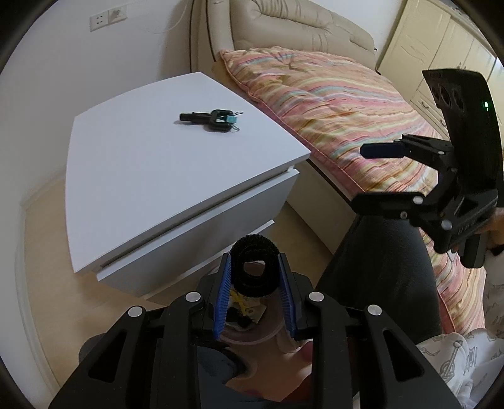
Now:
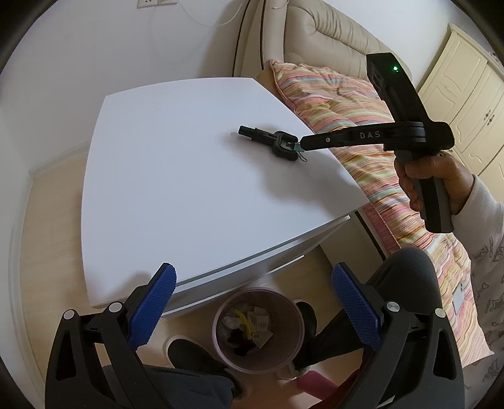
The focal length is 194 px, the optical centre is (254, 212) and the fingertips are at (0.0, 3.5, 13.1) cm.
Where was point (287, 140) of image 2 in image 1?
[221, 115]
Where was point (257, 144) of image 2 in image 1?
[196, 125]
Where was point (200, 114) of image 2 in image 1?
[151, 112]
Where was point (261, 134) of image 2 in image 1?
[197, 115]
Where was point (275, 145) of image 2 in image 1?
[210, 122]
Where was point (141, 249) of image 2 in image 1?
[113, 224]
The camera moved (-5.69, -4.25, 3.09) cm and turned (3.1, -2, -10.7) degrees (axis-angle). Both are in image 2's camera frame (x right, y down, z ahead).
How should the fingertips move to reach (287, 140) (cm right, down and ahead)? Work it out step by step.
In image 1: (221, 115)
Lens distortion: too large to triangulate
Depth ~ 25.0 cm
Right of the camera ~ 4.5 cm
Down from the camera ~ -10.0 cm
From the fingertips = (right, down, depth) - fingertips = (4.5, -10.0, 25.0) - (0.0, 3.5, 13.1) = (4.5, -13.5, 11.9) cm
Between the fingers? no
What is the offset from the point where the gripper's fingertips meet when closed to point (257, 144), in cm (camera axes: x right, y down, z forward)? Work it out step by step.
In image 1: (196, 125)
Lens distortion: too large to triangulate
Depth ~ 24.7 cm
Right of the camera ~ 0.4 cm
Down from the camera ~ -9.2 cm
From the fingertips = (right, down, depth) - fingertips = (0.4, -9.2, 24.7) - (0.0, 3.5, 13.1) = (0.4, -12.7, 11.6) cm
Between the fingers? no
